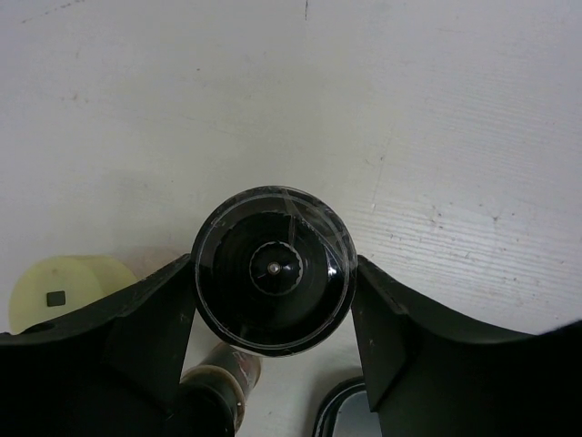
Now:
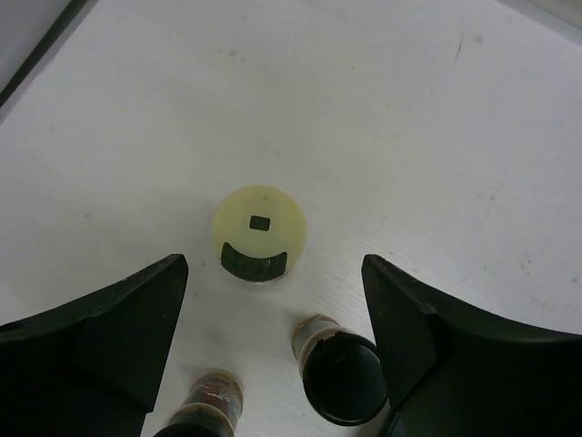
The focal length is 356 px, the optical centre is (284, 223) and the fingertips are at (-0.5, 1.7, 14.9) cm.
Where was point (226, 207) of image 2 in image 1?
[19, 289]
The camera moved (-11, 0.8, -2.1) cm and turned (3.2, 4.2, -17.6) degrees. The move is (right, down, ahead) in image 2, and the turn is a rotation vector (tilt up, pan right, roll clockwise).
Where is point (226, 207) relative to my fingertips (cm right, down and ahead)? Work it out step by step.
Same point in image 1: (19, 289)
Lens distortion: small
Corrected for the turn = (19, 289) rotated by (-3.2, -4.2, 17.6) degrees = (-37, 221)
Shift in x = -37 - 226 = -263 px
Pixels from centre = -37 - 284 = -321 px
Depth = (focal length × move right - pixels from centre × move ahead) / shift = (356 × (-11) - (-321) × (-2.1)) / (-263) = (-3916 - 674.1) / (-263) = -4590.1 / (-263) = 17.5 cm
Right of the camera = (x - centre x) × depth / focal length = (226 - 284) × 17.5 / 356 = -2.9 cm
Down from the camera = (y - centre y) × depth / focal length = (207 - 223) × 17.5 / 356 = -0.8 cm
Offset = (right, down, depth) - fingertips = (-2.9, -0.8, 17.5) - (-0.5, 1.7, 14.9) = (-2.4, -2.5, 2.6) cm
Between the fingers? no
